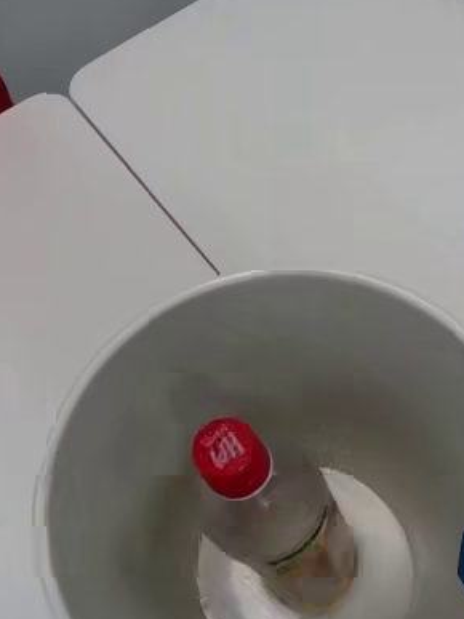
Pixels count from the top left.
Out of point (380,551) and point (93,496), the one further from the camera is point (380,551).
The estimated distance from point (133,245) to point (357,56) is 12.7 in.
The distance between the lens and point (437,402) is 12.0 in.
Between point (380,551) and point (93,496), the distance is 8.8 in.
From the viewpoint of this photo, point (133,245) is 24.0 in away.
